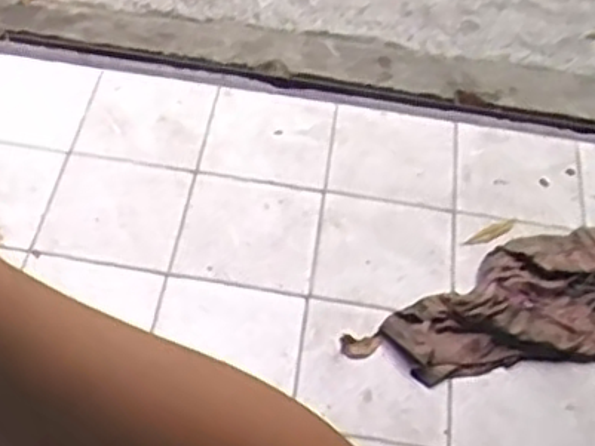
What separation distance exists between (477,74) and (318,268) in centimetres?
64.3

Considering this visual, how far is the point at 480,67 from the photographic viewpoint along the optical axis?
1.786m

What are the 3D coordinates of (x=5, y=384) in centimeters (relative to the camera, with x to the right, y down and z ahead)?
(-11.5, 6.4, 35.3)

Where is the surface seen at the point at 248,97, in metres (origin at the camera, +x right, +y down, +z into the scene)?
(-0.084, -0.215, 1.547)

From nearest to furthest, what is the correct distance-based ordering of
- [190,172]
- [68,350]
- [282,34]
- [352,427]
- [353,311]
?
[68,350]
[352,427]
[353,311]
[190,172]
[282,34]

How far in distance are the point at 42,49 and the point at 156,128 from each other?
0.313 m

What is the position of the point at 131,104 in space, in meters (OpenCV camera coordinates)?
(-0.274, -0.196, 1.489)

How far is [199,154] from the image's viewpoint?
4.780 feet

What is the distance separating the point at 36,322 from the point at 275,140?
1139 mm

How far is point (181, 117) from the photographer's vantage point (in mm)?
1498

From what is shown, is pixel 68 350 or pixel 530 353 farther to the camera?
pixel 530 353

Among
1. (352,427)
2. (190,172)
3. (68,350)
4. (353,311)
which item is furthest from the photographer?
(190,172)

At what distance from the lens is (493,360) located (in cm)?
124.5

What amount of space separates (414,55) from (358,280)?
0.625 m

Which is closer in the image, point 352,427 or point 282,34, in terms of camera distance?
point 352,427

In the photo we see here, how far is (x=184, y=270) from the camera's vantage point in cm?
130.4

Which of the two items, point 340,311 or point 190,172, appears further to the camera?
point 190,172

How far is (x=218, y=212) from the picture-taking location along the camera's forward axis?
1.371 m

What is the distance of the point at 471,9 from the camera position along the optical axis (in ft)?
6.305

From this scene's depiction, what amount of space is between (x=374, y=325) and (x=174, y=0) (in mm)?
863

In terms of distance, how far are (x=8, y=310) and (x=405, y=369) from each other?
912 millimetres

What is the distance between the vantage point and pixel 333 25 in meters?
1.834

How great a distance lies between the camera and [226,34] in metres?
1.696
